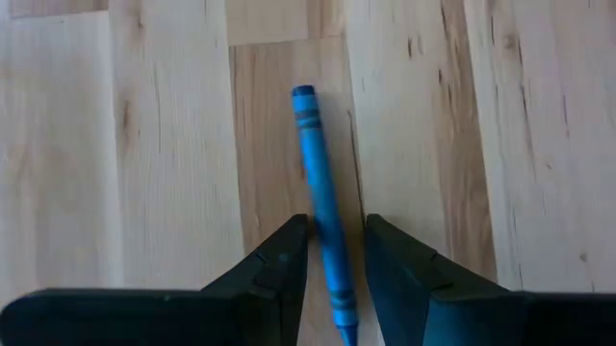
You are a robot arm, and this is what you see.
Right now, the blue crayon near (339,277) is 2.1 cm from the gripper tips.
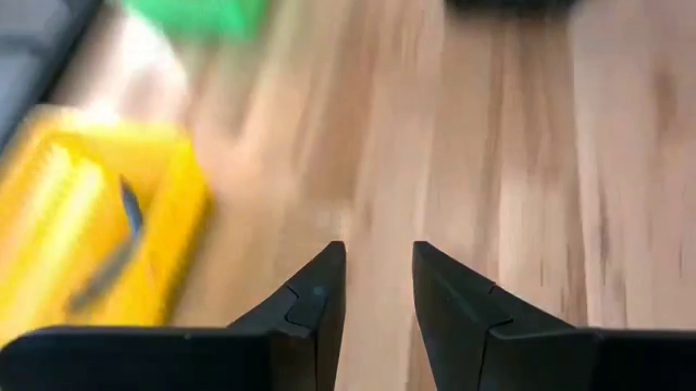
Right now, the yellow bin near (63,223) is 23.7 cm from the gripper tips.
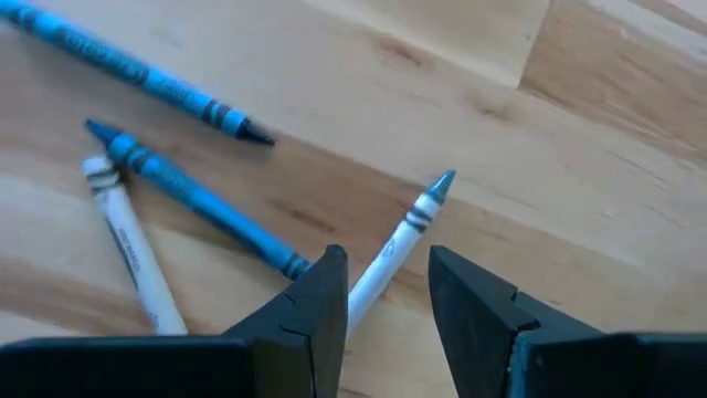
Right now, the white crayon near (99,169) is 9.7 cm from the gripper tips.
